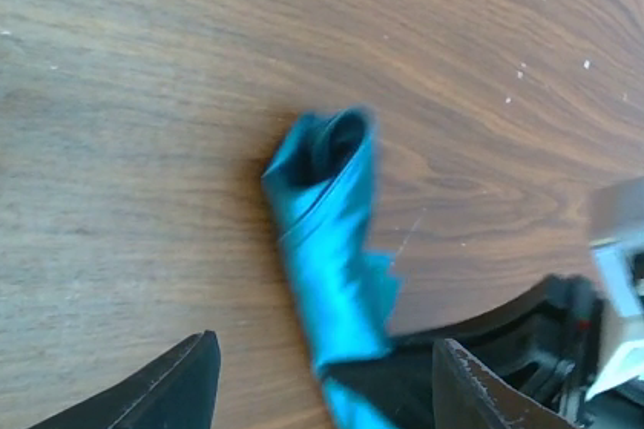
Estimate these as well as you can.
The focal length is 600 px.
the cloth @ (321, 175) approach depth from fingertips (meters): 0.12
